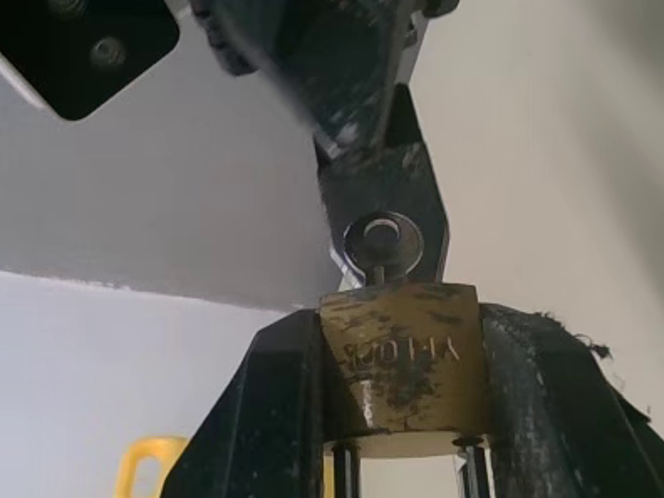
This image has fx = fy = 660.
I'm trying to figure out if the spot at <435, 327> or the spot at <599, 477> is closer to the camera. Which? Return JSON.
Answer:
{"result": "spot at <599, 477>"}
camera to the brass padlock at <403, 371> distance pls
(Unit: cm) Return JSON.
Answer:
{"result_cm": 8.9}
